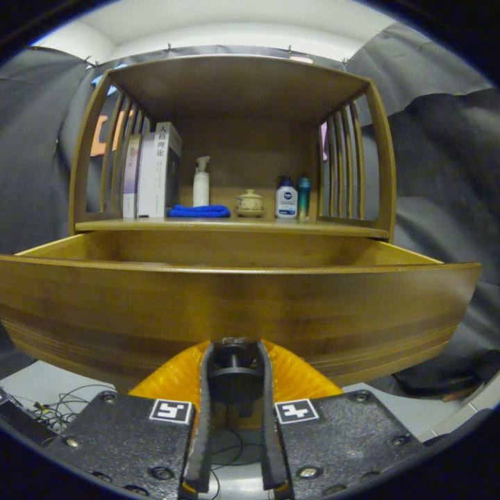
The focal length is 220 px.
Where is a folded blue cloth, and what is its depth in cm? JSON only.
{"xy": [198, 211], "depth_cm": 50.2}
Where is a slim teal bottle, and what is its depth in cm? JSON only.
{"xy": [303, 196], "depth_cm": 62.6}
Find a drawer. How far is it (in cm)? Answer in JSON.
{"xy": [233, 305], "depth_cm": 13.8}
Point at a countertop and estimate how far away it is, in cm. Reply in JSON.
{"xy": [233, 225], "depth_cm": 31.2}
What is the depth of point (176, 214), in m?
0.491
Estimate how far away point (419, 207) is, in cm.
72.5
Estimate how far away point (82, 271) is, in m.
0.129
